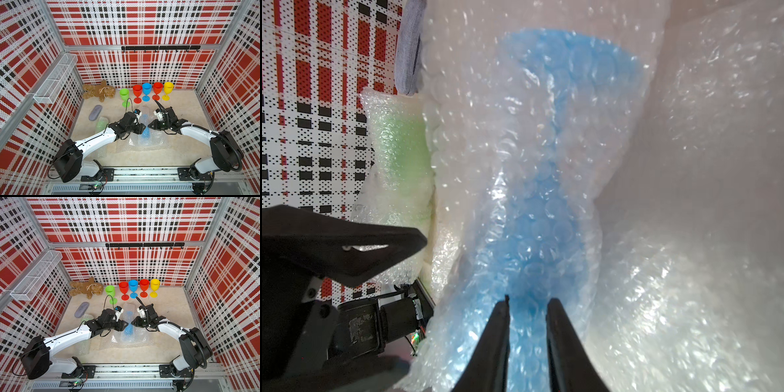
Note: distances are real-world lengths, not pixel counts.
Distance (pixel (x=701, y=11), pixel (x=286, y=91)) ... 0.700 m.
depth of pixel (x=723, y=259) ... 0.120 m.
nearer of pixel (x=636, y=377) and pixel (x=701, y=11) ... Pixel (x=701, y=11).
